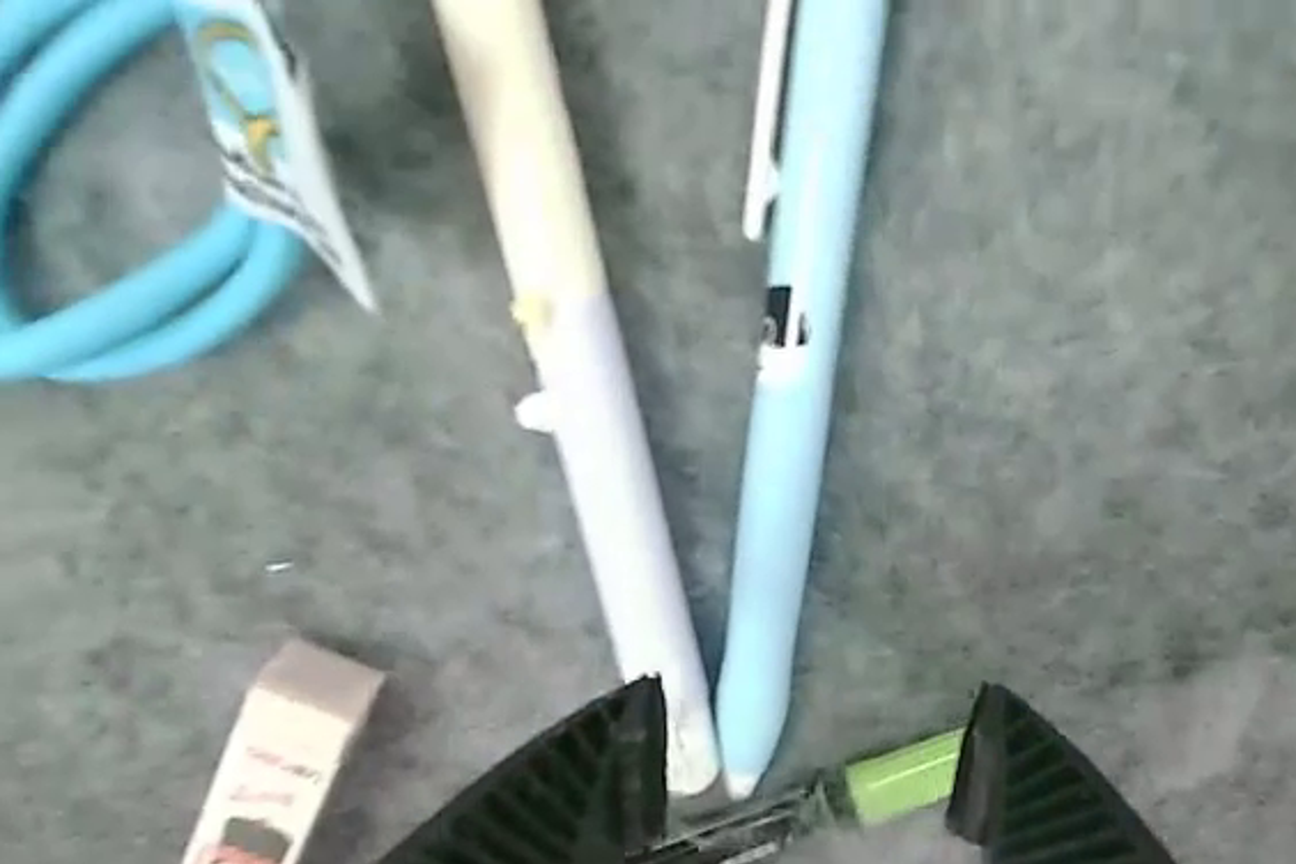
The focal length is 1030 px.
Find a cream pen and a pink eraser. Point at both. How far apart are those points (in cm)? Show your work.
Cream pen: pixel (573, 391), depth ~ 14.5 cm
Pink eraser: pixel (249, 810), depth ~ 15.6 cm
Difference in the image plane ~ 7.9 cm
Depth difference = 15.6 - 14.5 = 1.1 cm
Distance = sqrt(difference in the image plane**2 + depth difference**2) = sqrt(7.9**2 + 1.1**2) = 8.0 cm
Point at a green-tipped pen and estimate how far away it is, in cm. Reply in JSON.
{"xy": [899, 780], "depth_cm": 16.9}
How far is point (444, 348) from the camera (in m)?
0.148
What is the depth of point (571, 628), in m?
0.164
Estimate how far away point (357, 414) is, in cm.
15.1
